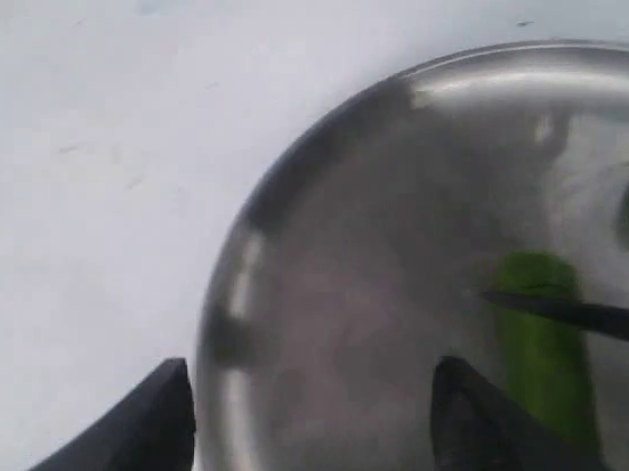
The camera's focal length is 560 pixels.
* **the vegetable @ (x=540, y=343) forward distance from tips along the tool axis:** 6 cm
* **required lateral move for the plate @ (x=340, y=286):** right
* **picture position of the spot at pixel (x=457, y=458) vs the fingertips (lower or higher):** lower
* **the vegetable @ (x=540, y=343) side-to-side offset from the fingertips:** 8 cm right
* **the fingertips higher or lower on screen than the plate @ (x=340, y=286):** lower
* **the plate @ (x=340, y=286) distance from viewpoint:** 21 cm
